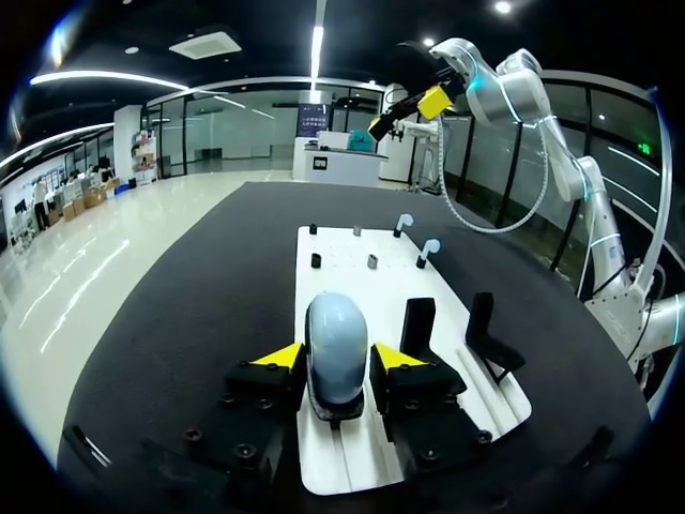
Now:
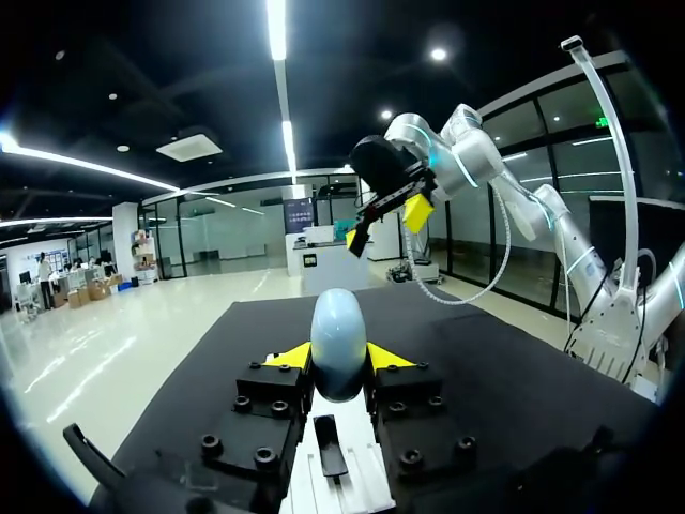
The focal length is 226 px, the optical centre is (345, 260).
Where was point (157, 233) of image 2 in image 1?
[160, 133]
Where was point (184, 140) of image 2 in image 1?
[201, 38]
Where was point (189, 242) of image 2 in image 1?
[193, 140]
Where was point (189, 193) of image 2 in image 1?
[199, 91]
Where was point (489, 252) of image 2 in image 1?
[500, 204]
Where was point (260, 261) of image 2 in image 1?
[264, 163]
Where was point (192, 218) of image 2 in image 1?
[198, 118]
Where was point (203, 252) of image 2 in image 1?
[206, 149]
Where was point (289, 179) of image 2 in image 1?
[308, 84]
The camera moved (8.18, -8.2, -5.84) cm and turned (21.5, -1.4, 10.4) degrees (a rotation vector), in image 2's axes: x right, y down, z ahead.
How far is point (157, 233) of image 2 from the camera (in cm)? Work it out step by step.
Match in image 1: (160, 133)
Lens distortion: too large to triangulate
Depth by eye: about 424.4 cm
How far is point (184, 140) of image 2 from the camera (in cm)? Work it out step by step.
Match in image 1: (201, 38)
Lens distortion: too large to triangulate
Depth by eye: about 226.7 cm
